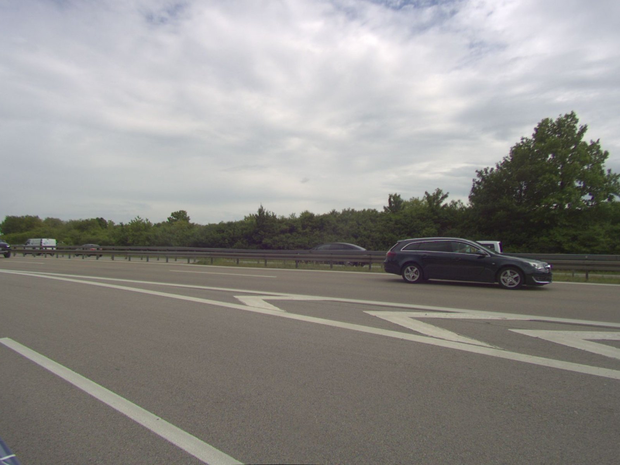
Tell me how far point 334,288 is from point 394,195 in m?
33.3

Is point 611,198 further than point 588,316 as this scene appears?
Yes

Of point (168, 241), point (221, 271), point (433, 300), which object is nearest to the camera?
point (433, 300)

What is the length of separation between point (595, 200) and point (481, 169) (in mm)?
8393

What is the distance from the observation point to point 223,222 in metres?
50.2

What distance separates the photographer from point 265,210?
150ft

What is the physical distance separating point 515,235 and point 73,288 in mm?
32635

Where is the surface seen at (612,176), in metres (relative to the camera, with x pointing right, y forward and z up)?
(23.78, 32.36, 4.32)

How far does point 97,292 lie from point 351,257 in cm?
811

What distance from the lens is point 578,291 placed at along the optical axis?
11.0 metres

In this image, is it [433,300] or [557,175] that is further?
[557,175]

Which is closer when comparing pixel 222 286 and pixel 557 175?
pixel 222 286

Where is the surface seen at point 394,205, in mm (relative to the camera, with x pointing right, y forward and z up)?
(8865, 41682, 2808)

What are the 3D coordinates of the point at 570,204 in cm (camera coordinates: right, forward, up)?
(1949, 3049, 203)

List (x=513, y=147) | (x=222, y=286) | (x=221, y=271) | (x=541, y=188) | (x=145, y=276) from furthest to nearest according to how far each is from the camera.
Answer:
(x=513, y=147) → (x=541, y=188) → (x=221, y=271) → (x=145, y=276) → (x=222, y=286)

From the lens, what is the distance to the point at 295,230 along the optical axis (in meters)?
44.9

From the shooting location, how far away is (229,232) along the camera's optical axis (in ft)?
156

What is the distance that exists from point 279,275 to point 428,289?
6.41 meters

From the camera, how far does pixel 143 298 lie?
9437 mm

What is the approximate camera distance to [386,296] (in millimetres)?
9738

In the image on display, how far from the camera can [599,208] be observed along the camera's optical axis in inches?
1272

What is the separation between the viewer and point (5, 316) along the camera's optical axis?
7.14m

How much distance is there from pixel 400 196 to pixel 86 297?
36744 mm
